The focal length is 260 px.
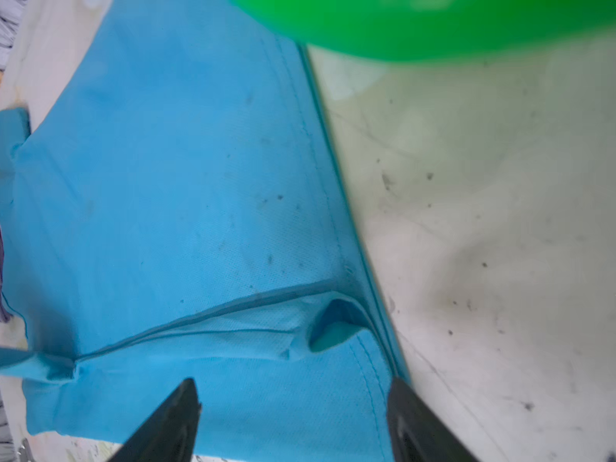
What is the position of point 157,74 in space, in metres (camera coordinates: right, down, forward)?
(-0.106, -0.102, 0.179)

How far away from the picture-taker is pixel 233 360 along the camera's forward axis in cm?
17.0

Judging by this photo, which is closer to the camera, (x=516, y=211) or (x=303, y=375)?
(x=516, y=211)

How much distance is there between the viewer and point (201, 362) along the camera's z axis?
7.24 inches

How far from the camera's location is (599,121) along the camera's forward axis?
93 millimetres

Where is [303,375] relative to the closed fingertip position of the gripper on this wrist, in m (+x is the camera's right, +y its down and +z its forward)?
(0.004, 0.024, 0.055)

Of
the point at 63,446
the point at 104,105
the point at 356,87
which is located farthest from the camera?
the point at 63,446

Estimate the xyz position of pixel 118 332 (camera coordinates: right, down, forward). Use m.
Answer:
(-0.185, 0.092, 0.236)

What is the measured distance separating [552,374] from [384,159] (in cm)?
10.2

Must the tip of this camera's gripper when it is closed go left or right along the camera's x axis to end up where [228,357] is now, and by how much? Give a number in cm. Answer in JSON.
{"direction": "left", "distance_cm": 4.6}

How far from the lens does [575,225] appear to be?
0.317 ft

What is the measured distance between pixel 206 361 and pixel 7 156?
42.1cm

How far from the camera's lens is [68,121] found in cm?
24.2

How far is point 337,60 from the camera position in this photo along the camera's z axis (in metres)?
0.13

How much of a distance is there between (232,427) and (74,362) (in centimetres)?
24.8

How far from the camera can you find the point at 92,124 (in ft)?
0.73

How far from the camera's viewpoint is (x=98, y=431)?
26.7 cm

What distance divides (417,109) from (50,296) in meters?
0.44

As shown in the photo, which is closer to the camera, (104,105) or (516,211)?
(516,211)

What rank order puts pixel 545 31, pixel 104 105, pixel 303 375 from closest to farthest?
1. pixel 545 31
2. pixel 303 375
3. pixel 104 105

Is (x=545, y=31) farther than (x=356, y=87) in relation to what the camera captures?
No

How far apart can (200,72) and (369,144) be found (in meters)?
0.12

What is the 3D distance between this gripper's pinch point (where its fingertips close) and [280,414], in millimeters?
84

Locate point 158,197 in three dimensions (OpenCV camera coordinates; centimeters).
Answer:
(-11.5, -2.3, 19.3)

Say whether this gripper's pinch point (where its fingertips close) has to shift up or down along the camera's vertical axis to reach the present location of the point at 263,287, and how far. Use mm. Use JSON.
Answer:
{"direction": "up", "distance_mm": 22}

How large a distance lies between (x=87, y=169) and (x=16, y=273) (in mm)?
280

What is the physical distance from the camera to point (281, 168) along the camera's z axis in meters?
0.14
